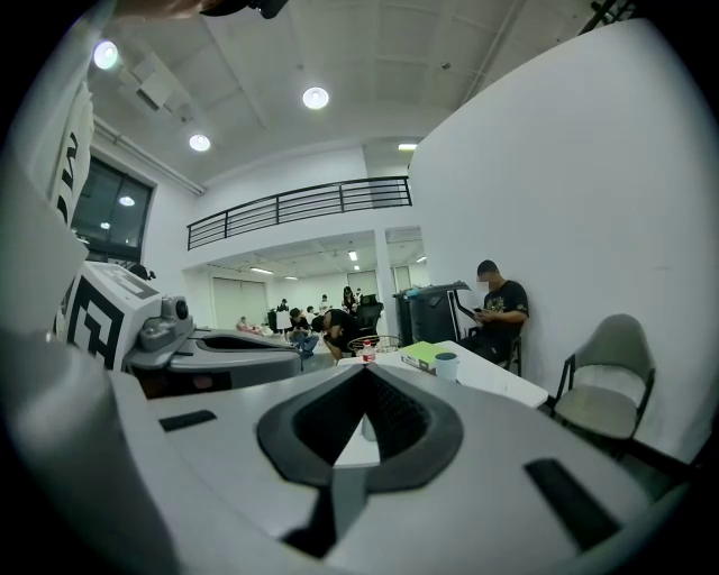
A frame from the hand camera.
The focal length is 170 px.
(1) depth from camera for the cup near 448,367
Solution: 49 cm
(2) depth from camera for the bench near 500,385
Solution: 43 cm
(3) depth from camera for the spot at pixel 358,327
Solution: 228 cm
(4) depth from camera for the spot at pixel 284,259
Solution: 492 cm
(5) depth from camera for the spot at pixel 366,277
Solution: 648 cm
(6) depth from camera for the spot at pixel 273,157
Solution: 371 cm
(7) Estimate depth: the spot at pixel 293,234.
Solution: 343 cm
